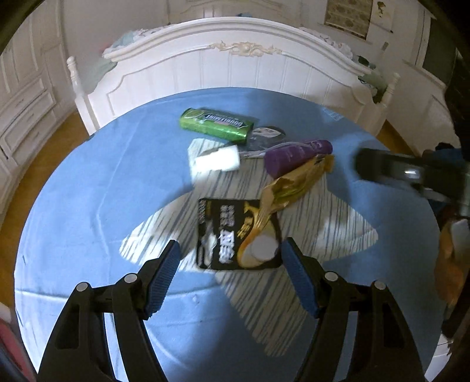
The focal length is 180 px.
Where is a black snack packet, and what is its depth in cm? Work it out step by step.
Pixel: (226, 222)
Edge pixels: (198, 233), (281, 236)
Size in the image = sqrt((281 - 198)^2 + (236 - 233)^2) = 83 px
Actual size: about 6.2 cm
Distance = focal length * actual size / size in the image = 180 * 6.2 / 83 = 13.4 cm
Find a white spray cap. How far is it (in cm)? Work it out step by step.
Pixel: (226, 159)
Edge pixels: (195, 164), (239, 156)
Size in the image = sqrt((239 - 195)^2 + (164 - 156)^2) = 45 px
Actual size: about 3.9 cm
Distance = focal length * actual size / size in the image = 180 * 3.9 / 45 = 15.6 cm
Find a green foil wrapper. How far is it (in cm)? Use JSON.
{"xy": [206, 121], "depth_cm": 17.9}
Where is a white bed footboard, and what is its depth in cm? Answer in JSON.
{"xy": [216, 52], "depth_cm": 60.8}
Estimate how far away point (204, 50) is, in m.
0.593
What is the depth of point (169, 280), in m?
0.092
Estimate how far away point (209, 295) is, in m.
0.103
